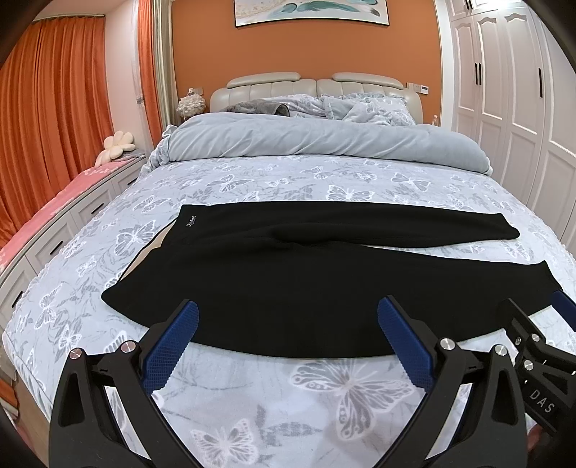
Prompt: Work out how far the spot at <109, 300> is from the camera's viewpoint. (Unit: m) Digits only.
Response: 0.276

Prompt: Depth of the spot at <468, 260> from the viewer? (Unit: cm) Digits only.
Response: 31.1

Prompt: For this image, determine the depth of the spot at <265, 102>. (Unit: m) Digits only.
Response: 1.186

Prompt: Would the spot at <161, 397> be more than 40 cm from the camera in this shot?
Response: No.

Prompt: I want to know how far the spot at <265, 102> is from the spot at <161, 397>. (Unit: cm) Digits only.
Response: 142.0

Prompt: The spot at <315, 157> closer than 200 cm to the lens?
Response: Yes.

